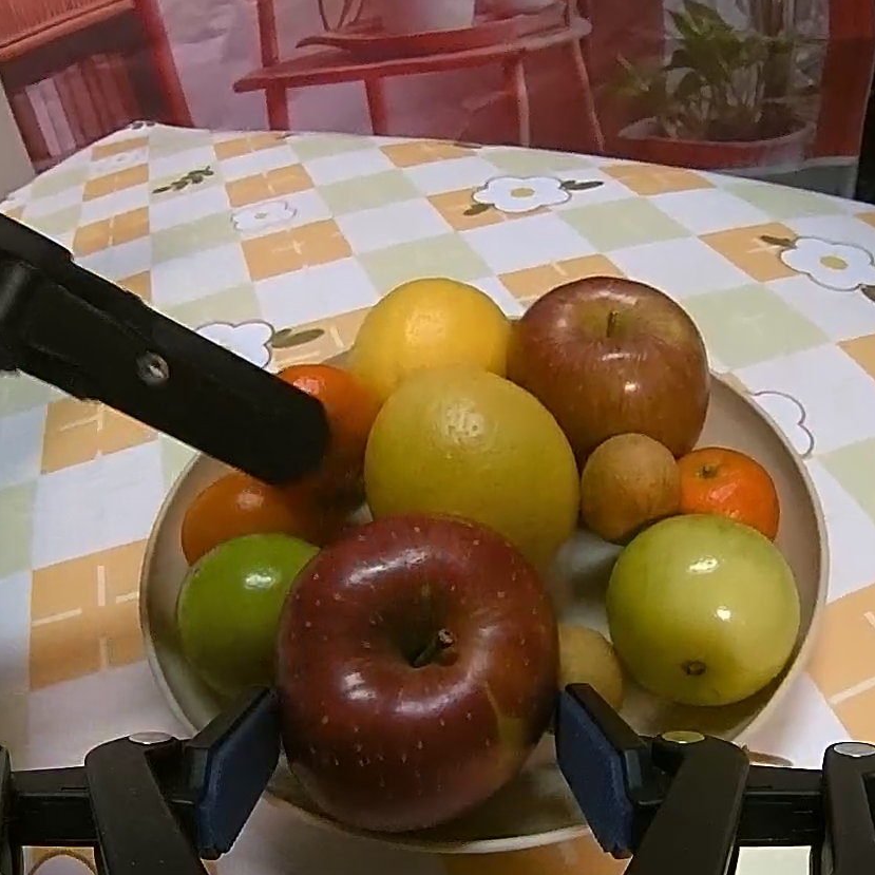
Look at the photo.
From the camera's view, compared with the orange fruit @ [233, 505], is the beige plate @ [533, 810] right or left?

right

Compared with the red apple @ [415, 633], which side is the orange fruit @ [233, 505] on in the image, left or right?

left

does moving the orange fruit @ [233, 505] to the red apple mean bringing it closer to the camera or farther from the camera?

closer

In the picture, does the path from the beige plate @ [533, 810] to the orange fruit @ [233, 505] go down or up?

up

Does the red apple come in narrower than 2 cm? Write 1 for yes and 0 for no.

0

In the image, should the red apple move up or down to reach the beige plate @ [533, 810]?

down

